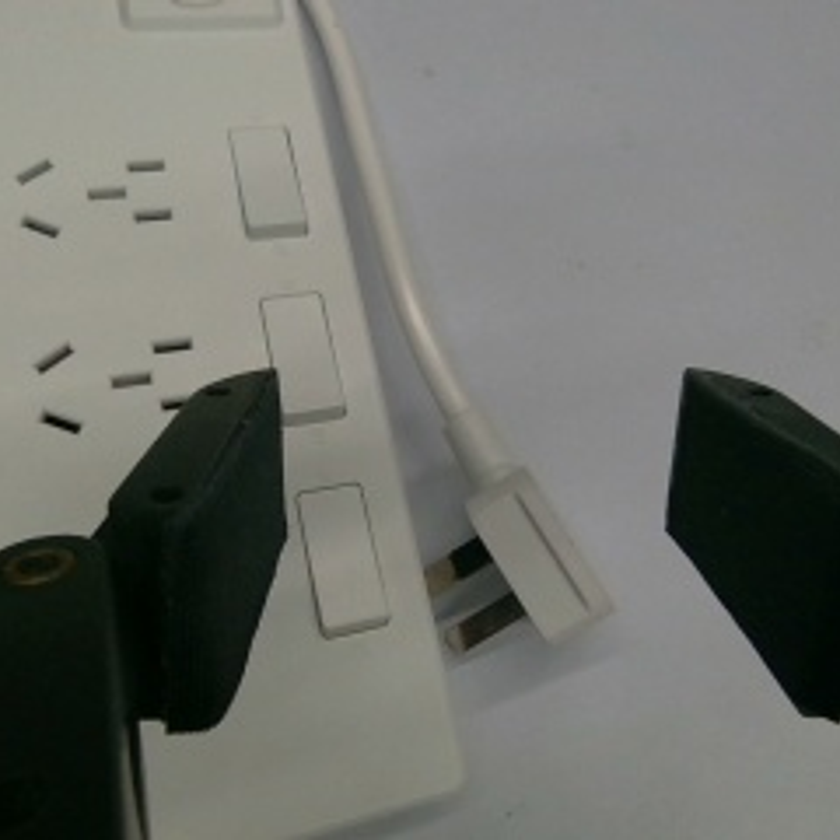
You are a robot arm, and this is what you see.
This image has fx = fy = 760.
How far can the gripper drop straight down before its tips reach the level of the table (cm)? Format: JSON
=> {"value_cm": 7.7}
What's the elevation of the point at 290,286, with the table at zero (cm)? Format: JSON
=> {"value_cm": 2.4}
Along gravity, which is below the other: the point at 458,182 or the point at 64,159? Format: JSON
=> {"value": "point at 458,182"}
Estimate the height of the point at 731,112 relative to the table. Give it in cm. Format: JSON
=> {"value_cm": 0.0}
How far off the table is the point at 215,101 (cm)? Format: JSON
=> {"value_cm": 2.4}
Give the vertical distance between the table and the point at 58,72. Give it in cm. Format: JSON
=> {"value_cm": 2.4}
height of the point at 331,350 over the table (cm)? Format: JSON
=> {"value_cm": 2.5}
